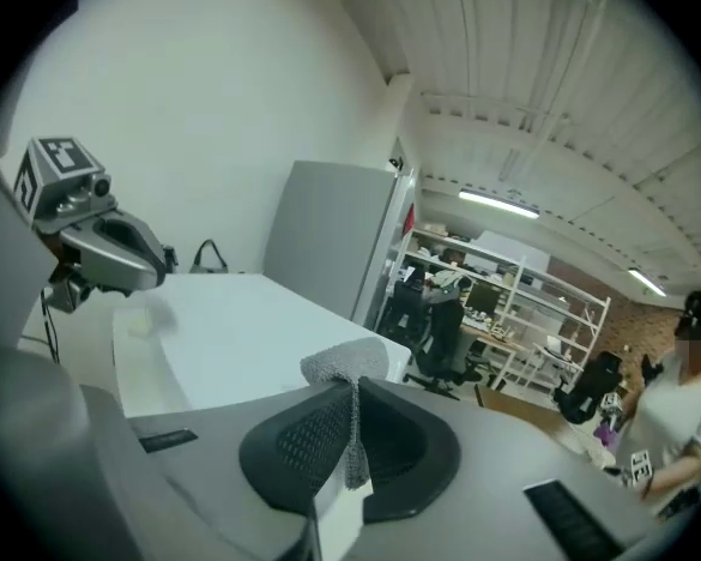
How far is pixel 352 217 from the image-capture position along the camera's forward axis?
70.4 centimetres

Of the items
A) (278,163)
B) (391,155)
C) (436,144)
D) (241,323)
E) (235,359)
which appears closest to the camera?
(235,359)

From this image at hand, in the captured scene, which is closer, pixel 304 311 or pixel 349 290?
pixel 304 311

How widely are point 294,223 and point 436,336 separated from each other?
55.26 inches

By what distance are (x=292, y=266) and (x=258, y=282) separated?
15.70 inches

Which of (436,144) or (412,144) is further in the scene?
(436,144)

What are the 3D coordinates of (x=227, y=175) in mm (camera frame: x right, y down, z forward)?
(-548, -466, 656)

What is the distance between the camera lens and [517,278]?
236.0cm

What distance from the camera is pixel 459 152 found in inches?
80.65

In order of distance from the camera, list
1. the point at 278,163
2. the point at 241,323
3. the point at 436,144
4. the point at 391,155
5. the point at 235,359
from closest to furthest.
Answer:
the point at 235,359 < the point at 241,323 < the point at 278,163 < the point at 391,155 < the point at 436,144

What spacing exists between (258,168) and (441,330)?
5.508 ft

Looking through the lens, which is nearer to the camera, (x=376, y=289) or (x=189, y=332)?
(x=189, y=332)

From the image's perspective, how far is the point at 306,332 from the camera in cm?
28.6

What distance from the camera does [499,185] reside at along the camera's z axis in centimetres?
226.5

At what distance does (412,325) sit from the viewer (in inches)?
82.16

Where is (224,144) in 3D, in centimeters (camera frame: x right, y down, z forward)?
(-53.9, -58.1, 58.2)

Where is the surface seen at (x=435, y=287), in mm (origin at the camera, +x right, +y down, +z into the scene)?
(679, 51, 1362)

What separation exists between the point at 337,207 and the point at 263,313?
0.56 m

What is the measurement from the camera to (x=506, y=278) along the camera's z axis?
98.21 inches

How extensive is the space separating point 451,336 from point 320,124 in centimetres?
177.3

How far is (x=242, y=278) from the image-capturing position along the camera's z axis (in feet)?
1.35

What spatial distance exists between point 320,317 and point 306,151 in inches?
41.18

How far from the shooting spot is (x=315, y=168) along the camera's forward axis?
2.438ft
